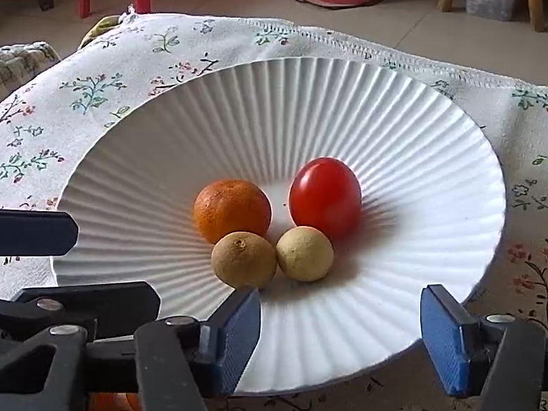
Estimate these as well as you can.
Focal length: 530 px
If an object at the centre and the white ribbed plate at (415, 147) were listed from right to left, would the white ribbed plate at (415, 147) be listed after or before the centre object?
Before.
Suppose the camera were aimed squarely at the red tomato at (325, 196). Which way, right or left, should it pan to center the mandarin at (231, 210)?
Left.
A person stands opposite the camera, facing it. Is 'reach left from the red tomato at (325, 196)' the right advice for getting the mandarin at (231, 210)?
No.
